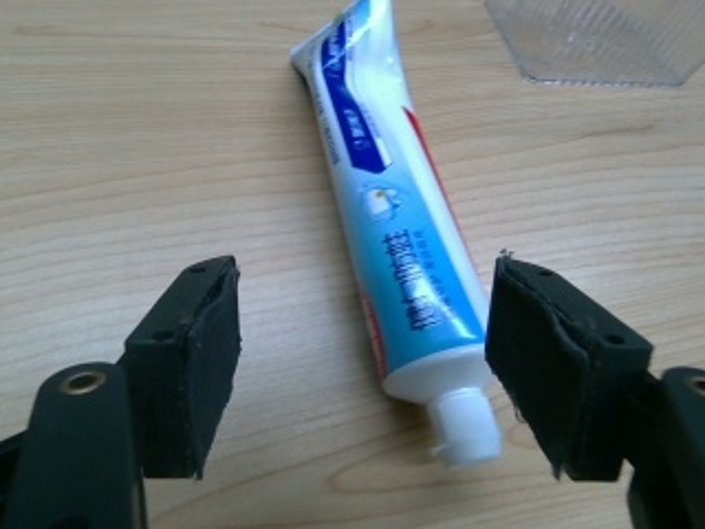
In terms of distance to the camera, which is greater: point (681, 360) or the toothpaste tube at (404, 265)? Answer in JSON.
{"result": "point (681, 360)"}

Find which of point (573, 247) and the white cap at (463, 428) lies farther from the camera. Answer in JSON.
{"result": "point (573, 247)"}

For this image, determine the depth of point (441, 355). [centimetres] Answer in JSON.
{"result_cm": 12.9}

